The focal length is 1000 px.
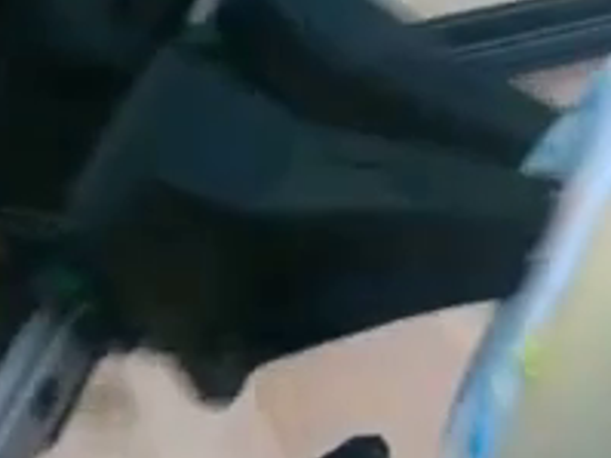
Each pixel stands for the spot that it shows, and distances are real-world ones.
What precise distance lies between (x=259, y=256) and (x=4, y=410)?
0.041 metres

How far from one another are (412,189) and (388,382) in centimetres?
32.5

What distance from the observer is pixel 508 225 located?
143mm

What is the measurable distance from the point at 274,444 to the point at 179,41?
294mm

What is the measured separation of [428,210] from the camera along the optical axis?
0.143 metres

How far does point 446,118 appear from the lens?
0.509ft

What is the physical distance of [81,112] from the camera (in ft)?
0.519

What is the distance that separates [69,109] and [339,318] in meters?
0.050

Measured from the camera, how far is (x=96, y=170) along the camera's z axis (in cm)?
14.1

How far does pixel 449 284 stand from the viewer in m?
0.155

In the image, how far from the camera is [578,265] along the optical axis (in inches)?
4.22

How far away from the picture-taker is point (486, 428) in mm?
112

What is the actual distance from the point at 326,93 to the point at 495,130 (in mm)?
28

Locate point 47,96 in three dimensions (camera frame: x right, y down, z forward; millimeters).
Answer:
(-36, -18, 159)

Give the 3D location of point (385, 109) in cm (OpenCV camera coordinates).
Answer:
(1.3, -1.9, 16.0)

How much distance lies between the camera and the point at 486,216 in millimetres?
143

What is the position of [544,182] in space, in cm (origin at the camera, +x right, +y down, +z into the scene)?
(3.5, -0.7, 14.5)
